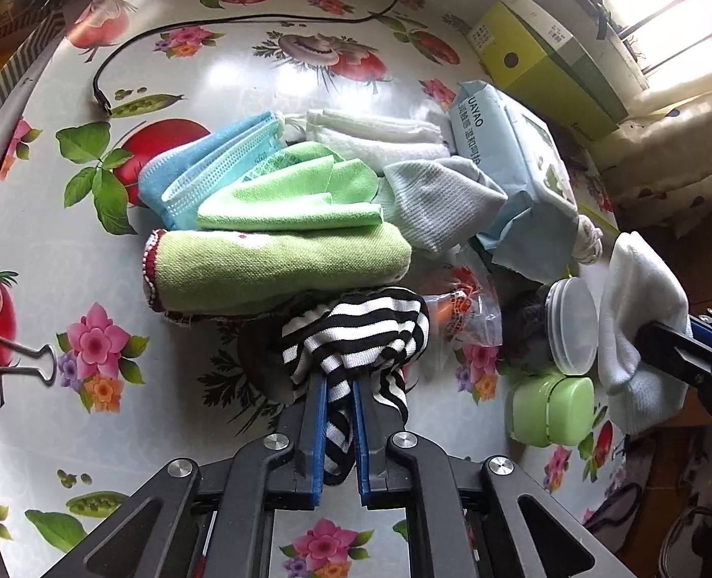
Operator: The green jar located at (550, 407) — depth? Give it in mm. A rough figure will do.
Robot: 175
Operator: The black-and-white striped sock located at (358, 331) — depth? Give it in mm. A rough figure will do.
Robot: 120
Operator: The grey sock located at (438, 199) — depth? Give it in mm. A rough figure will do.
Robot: 167
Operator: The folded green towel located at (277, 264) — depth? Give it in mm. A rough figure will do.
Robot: 113
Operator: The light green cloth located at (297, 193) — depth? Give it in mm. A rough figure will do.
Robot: 153
